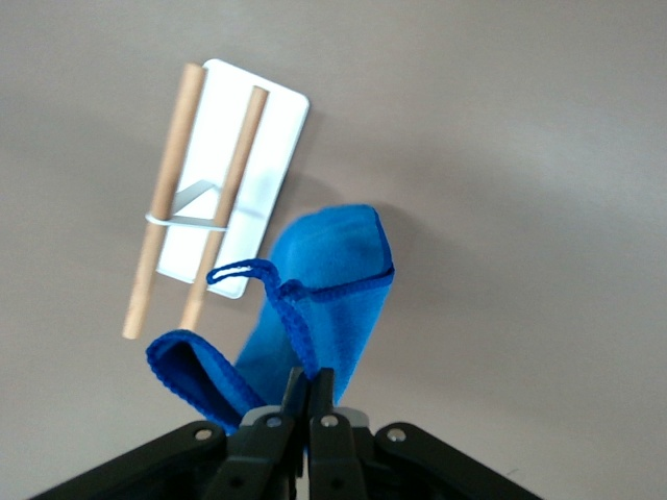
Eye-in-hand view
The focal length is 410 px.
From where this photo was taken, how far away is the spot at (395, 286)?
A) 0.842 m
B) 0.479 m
B
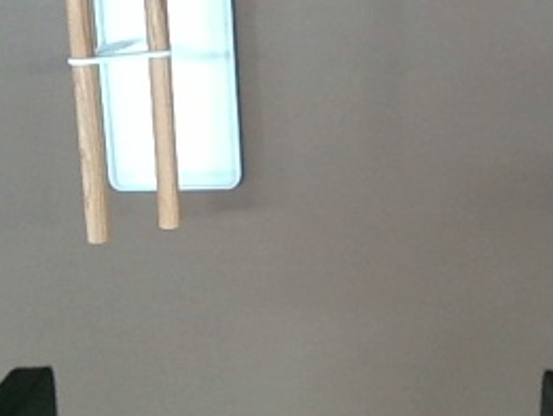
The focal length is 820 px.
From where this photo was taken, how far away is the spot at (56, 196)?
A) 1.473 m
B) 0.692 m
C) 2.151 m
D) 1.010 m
B
